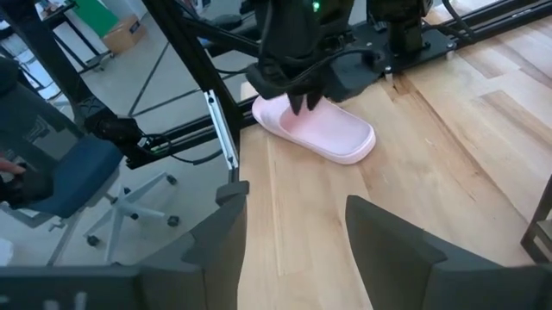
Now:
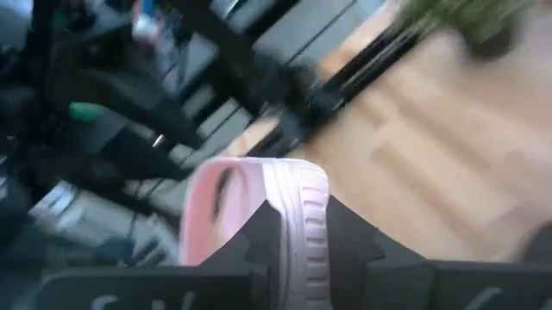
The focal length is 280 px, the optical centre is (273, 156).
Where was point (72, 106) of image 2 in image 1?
out of view
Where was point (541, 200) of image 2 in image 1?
out of view
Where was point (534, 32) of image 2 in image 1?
out of view
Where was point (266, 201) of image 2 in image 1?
moved
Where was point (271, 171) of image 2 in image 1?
moved
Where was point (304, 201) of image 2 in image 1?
moved
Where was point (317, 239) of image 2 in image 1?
moved
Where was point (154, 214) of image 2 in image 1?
[214, 90]
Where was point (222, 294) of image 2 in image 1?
on the gripper
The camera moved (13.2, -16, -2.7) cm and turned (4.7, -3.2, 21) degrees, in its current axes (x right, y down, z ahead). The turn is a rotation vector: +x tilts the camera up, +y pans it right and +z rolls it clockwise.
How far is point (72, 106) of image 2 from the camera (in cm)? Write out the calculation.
Match in image 1: out of view, so can't triangulate
Depth ≈ 17.4 cm
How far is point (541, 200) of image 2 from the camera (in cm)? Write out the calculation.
Match in image 1: out of view, so can't triangulate
Depth ≈ 27.5 cm
